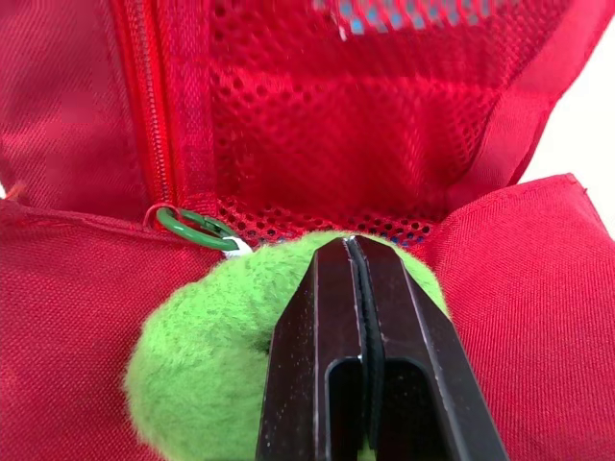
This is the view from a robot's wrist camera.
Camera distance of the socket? Not in view.
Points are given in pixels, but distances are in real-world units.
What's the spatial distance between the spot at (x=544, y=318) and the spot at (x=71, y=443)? 94 mm.
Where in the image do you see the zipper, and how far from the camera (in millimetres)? (x=145, y=96), 85 mm
